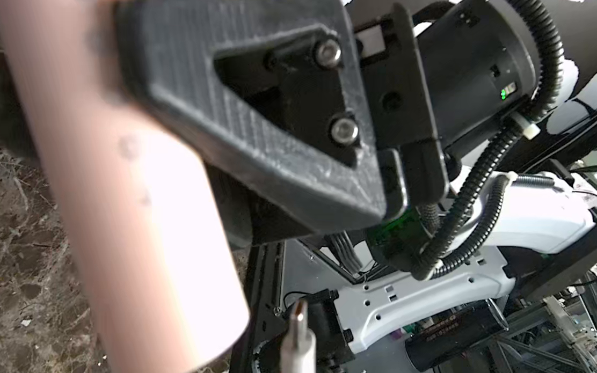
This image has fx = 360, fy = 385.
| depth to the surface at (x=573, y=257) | 13 in |
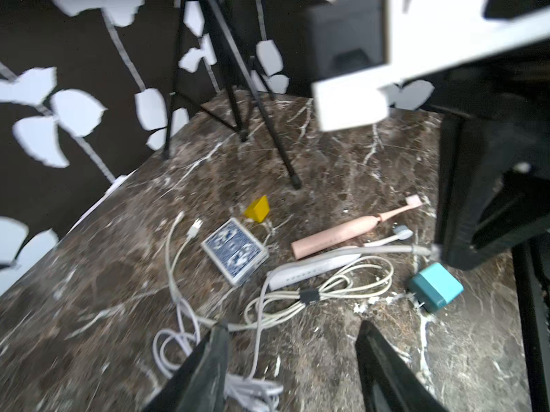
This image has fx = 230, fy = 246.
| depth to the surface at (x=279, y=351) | 11 in |
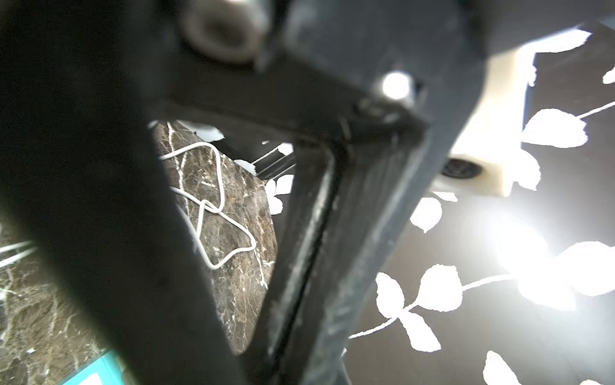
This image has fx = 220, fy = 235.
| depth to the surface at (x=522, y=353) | 15 in |
